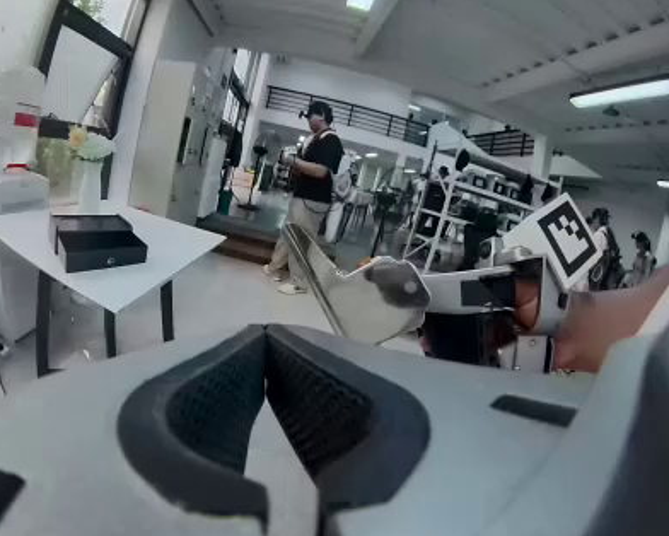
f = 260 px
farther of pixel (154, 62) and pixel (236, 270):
Pixel (236, 270).
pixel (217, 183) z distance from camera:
3.06 m.
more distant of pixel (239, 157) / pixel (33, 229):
Pixel (239, 157).
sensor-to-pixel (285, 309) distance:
2.30 m.
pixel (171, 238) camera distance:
0.87 m.
